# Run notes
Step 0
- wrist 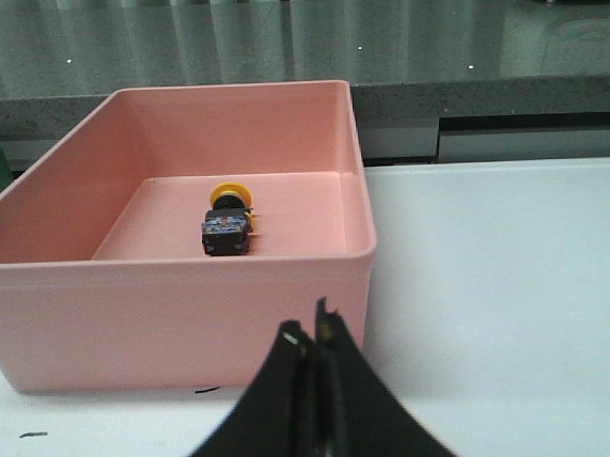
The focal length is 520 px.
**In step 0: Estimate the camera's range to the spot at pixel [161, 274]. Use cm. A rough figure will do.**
28

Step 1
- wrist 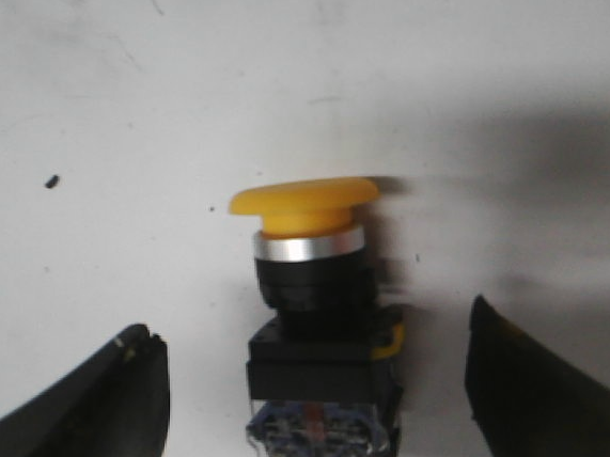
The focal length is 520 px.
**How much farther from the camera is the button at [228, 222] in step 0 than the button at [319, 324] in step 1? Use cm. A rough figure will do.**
30

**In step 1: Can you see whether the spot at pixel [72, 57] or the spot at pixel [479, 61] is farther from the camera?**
spot at pixel [72, 57]

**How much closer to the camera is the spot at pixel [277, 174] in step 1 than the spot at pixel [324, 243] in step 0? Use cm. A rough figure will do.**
30

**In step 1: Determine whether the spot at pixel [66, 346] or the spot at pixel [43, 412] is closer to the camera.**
spot at pixel [43, 412]

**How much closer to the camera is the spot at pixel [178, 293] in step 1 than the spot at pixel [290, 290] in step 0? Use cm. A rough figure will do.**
11

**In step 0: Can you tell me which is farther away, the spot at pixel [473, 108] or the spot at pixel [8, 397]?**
spot at pixel [473, 108]

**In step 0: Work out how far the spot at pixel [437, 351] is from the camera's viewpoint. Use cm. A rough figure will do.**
35

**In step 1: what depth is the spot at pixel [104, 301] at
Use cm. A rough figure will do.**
18

